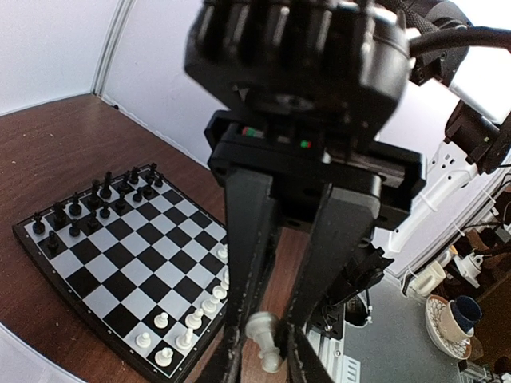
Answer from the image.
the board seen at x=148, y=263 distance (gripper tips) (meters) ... 0.276
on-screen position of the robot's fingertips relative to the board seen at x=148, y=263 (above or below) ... below
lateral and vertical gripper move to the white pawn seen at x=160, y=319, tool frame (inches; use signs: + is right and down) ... (-4.6, 5.8)
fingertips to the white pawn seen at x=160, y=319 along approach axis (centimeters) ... 12.5
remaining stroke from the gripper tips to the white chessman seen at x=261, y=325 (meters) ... 0.006
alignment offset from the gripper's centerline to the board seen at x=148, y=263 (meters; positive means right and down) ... (-0.152, 0.122)
